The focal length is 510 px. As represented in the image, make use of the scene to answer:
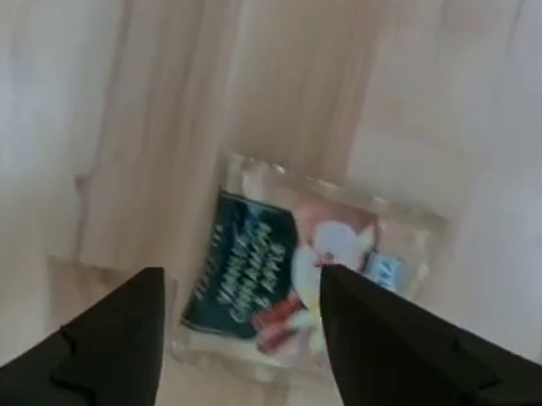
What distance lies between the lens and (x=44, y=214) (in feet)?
0.463

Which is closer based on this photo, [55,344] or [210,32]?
[55,344]

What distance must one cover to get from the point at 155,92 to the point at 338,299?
0.084m

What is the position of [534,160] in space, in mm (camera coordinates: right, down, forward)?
(87, -14, 182)

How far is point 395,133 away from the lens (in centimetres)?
16.8

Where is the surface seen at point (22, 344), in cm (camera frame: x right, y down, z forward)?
(-7.5, 4.3, 14.3)

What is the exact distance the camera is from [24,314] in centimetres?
14.3

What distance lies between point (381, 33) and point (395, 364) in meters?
0.116

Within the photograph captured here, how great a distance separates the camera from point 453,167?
6.86 inches

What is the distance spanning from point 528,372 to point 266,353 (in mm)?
106

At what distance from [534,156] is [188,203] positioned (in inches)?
4.61

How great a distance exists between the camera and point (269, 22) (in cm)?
15.3

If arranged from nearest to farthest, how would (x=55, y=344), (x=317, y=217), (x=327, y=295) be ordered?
(x=55, y=344) → (x=327, y=295) → (x=317, y=217)

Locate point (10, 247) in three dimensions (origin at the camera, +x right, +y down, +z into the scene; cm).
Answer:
(-7.6, 1.3, 14.0)

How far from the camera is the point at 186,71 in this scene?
14.8 centimetres

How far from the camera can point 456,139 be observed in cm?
17.3

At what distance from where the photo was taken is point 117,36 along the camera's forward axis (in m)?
0.141

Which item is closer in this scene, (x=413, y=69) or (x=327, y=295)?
(x=327, y=295)

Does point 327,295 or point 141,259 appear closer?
point 327,295

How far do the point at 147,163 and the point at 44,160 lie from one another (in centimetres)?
3.0

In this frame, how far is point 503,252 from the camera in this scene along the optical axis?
0.183 metres

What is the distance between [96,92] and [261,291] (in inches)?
3.06

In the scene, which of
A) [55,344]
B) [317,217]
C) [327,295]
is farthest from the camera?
[317,217]
